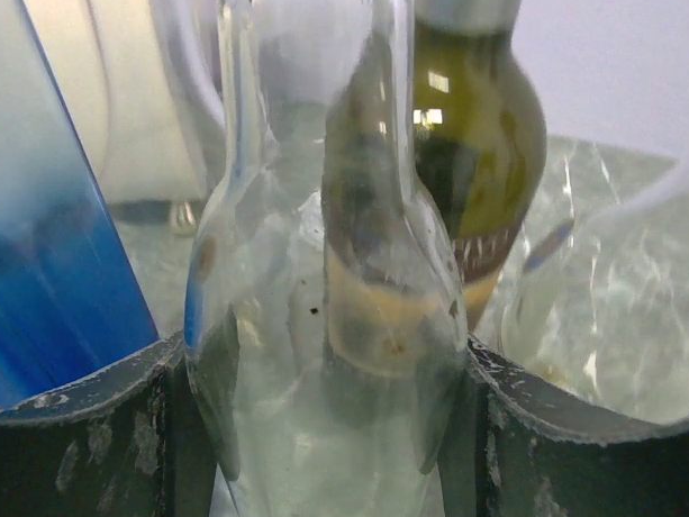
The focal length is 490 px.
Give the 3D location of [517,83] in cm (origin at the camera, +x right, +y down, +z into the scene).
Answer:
(5.2, -5.2, 14.4)

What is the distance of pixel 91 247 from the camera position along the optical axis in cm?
12.7

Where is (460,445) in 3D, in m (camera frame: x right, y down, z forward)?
(0.023, 0.036, 0.094)

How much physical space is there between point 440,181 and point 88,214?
0.096 m

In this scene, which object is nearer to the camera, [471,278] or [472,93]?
[472,93]

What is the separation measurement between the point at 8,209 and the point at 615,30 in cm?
49.3

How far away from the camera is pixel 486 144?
14.1 cm

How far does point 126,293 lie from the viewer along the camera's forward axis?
0.151 meters

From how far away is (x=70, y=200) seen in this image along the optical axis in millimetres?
114

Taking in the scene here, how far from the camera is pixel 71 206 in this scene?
0.115 m

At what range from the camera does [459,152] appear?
0.140 metres

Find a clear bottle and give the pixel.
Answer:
[327,357]

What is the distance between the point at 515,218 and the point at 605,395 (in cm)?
6.0

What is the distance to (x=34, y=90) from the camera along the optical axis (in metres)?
0.098

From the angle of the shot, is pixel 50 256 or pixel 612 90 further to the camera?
pixel 612 90

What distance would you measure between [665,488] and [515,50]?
0.492 metres

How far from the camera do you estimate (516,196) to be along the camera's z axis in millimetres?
154

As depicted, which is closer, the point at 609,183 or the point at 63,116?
the point at 63,116
